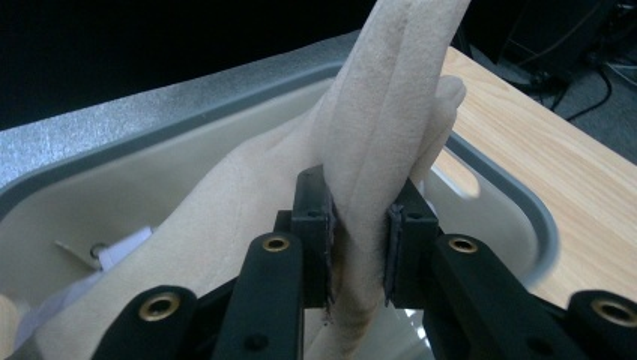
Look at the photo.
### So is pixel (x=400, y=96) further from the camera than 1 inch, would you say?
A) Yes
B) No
A

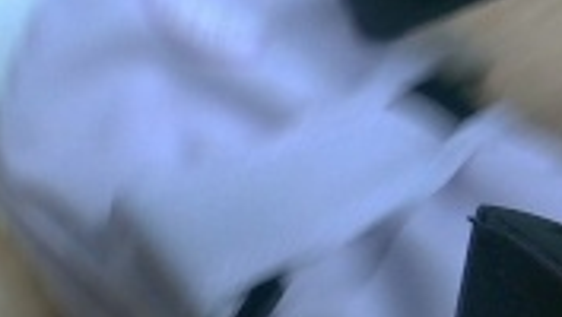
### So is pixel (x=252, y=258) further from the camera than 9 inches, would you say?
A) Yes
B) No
B

